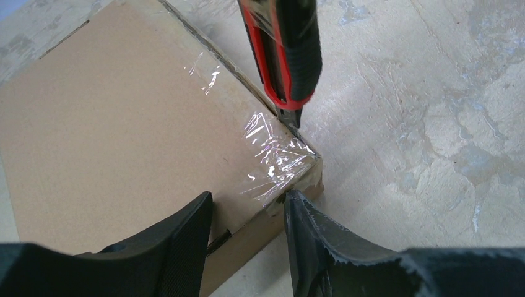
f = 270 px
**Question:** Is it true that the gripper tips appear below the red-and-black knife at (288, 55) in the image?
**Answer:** yes

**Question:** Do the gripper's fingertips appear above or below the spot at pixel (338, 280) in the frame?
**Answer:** above

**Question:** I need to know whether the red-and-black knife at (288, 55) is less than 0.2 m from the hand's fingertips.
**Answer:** yes

